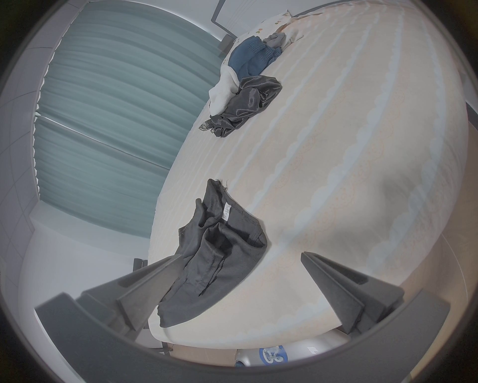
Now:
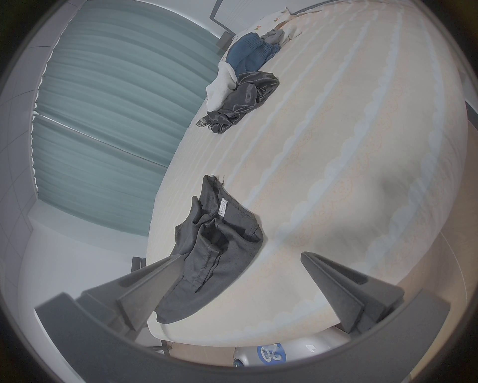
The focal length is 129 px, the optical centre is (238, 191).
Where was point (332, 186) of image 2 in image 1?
[335, 193]
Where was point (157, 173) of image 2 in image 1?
[159, 175]
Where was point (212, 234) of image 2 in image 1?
[216, 239]
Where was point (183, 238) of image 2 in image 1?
[187, 240]
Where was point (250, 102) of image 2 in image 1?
[253, 107]
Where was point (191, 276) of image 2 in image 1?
[195, 279]
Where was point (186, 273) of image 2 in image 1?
[190, 276]
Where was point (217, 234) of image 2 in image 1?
[221, 238]
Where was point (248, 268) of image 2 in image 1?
[252, 272]
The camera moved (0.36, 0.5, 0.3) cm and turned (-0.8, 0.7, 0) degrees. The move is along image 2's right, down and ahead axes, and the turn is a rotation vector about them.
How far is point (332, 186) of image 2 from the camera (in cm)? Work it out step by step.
Same point in image 1: (335, 193)
Lens distortion: too large to triangulate
Depth ≈ 10.9 cm
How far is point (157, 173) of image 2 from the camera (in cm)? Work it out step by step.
Same point in image 1: (159, 175)
Lens distortion: too large to triangulate
Depth ≈ 164.3 cm
